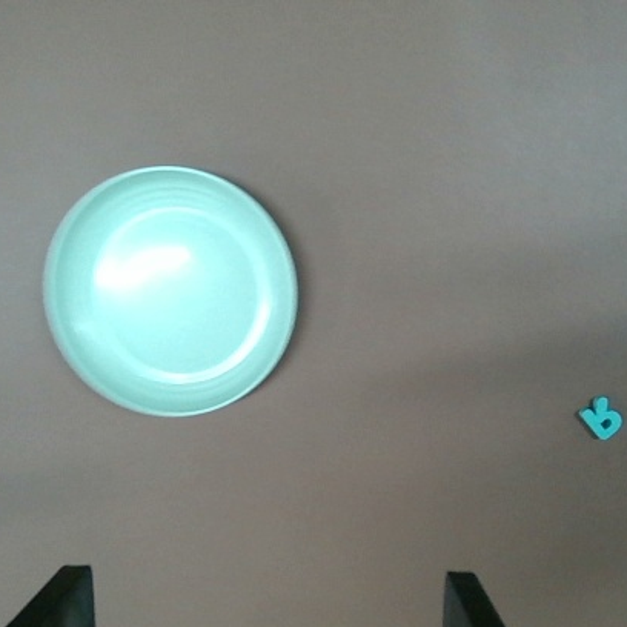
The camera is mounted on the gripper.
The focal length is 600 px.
1. Estimate the distance between the fingertips and the green plate at pixel 172,294.
Options: 7.6 inches | 28.3 inches | 14.7 inches
14.7 inches
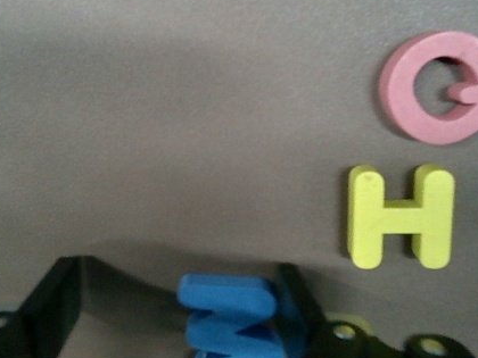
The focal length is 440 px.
2. Estimate the distance between the fingertips and the blue letter at pixel 230,330.
Options: 1.3 inches | 1.9 inches
1.3 inches
